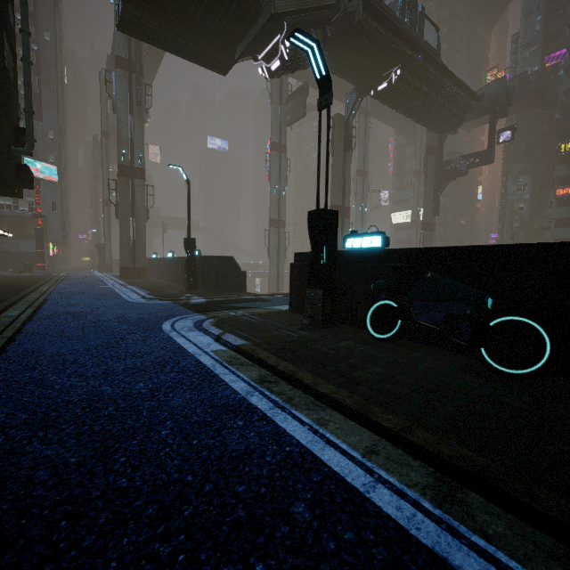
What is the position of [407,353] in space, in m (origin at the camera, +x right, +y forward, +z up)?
(2.26, 5.26, -1.26)

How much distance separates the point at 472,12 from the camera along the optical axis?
5556 centimetres

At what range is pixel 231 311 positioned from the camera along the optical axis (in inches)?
374

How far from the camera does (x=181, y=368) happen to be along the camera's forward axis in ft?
14.1

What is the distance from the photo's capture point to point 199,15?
14438mm

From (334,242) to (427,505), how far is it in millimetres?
5945

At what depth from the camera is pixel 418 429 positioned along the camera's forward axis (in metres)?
2.76

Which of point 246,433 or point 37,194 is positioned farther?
point 37,194

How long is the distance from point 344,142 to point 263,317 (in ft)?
74.2

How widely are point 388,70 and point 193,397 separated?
1111 inches

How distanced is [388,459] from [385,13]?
2566cm

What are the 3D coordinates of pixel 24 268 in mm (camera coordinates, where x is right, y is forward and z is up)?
(-28379, 31047, 1795)

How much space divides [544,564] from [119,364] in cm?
490

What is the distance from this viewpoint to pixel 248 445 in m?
2.50

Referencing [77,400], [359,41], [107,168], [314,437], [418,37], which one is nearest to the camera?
[314,437]

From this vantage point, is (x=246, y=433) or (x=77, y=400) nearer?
(x=246, y=433)

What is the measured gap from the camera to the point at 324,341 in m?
5.96

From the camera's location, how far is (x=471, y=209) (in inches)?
2510

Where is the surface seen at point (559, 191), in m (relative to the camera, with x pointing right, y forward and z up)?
(39.89, 41.38, 13.51)

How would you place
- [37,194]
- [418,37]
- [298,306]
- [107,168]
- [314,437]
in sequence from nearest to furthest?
[314,437] < [298,306] < [418,37] < [37,194] < [107,168]

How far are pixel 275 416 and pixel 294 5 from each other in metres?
20.8

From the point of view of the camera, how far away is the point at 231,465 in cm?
226

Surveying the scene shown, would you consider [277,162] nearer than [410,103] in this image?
No
